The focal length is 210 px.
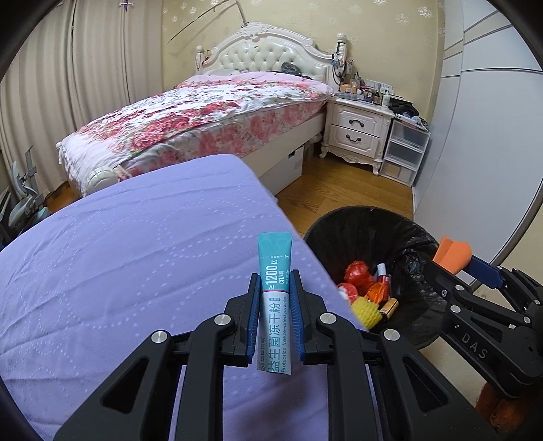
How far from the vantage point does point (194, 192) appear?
26.3 cm

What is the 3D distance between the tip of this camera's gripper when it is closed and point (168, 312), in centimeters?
9.5

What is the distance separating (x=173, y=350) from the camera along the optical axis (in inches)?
2.41

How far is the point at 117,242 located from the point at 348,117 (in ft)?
5.455

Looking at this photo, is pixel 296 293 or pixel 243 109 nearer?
pixel 296 293

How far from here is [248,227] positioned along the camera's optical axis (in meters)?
0.215

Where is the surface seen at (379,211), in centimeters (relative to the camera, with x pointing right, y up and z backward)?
(20.2, 3.2, -36.2)

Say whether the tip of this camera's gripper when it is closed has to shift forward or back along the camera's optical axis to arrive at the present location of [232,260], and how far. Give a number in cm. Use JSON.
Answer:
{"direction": "forward", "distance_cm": 5.4}

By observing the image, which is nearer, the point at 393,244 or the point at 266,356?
the point at 266,356

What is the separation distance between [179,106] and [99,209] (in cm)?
74.8

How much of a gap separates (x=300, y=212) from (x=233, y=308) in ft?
3.739

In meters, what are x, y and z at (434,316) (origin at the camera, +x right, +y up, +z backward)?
(0.232, -0.129, -0.214)

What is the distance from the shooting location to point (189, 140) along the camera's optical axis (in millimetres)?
560

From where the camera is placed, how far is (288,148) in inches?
46.56

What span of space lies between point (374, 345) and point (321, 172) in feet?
5.259

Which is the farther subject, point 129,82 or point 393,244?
point 129,82

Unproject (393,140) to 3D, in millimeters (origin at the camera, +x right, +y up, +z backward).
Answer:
(942, 693, -1342)

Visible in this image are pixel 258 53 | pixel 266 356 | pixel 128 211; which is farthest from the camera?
pixel 258 53

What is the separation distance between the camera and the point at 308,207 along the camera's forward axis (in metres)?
1.243

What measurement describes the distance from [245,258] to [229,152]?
2.175 ft

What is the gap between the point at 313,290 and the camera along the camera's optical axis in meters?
0.162

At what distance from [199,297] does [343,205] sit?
48.54 inches

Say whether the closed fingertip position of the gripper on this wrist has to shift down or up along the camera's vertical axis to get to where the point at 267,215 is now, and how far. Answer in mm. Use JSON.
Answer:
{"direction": "up", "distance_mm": 49}

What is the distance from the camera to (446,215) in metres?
0.654

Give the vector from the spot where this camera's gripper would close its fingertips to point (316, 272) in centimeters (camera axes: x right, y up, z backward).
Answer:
(3.7, -0.4, -4.5)

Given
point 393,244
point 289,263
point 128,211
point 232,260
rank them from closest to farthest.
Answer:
point 289,263, point 232,260, point 128,211, point 393,244

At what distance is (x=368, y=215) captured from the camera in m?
0.368
